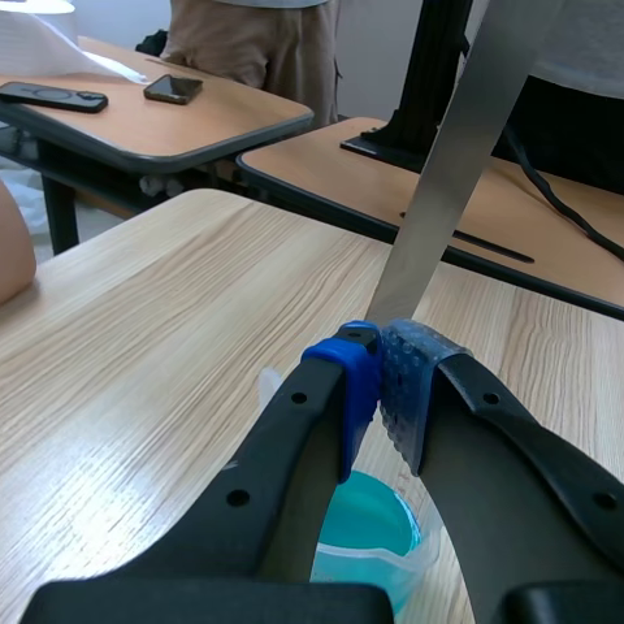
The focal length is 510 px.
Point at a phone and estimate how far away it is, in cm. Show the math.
Pixel: (173, 89)
Opposite edges: (148, 85), (198, 93)
Size in pixels = sqrt((198 - 148)**2 + (93 - 85)**2) = 51 px
Physical size ~ 9.0 cm
Distance from the camera = focal length * physical size / size in pixels = 510 * 9.0 / 51 = 90.0 cm
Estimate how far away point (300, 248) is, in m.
0.560
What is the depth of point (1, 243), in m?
0.384
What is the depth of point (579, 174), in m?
0.916
